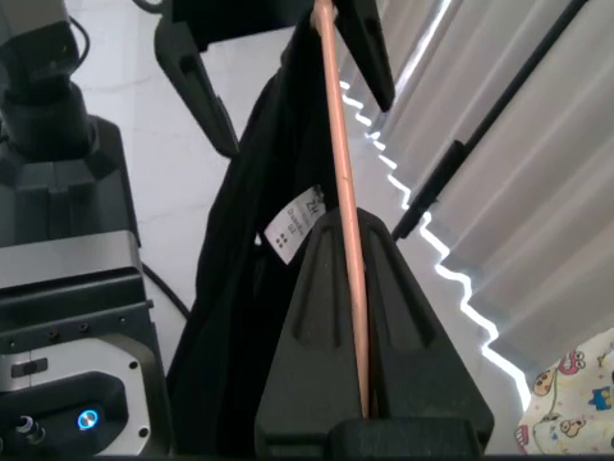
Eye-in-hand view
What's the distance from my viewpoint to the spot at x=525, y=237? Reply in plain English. About 1.50 m from the camera.
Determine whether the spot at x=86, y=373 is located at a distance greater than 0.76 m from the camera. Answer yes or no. no
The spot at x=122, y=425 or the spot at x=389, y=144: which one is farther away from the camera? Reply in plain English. I think the spot at x=389, y=144.
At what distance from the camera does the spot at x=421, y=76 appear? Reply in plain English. Approximately 1.96 m.
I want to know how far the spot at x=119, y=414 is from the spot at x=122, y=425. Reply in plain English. It's about 0.01 m.
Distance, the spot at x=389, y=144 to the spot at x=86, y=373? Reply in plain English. About 2.03 m.
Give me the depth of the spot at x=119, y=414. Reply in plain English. It's roughly 0.36 m from the lens.
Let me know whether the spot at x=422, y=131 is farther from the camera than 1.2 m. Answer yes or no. yes
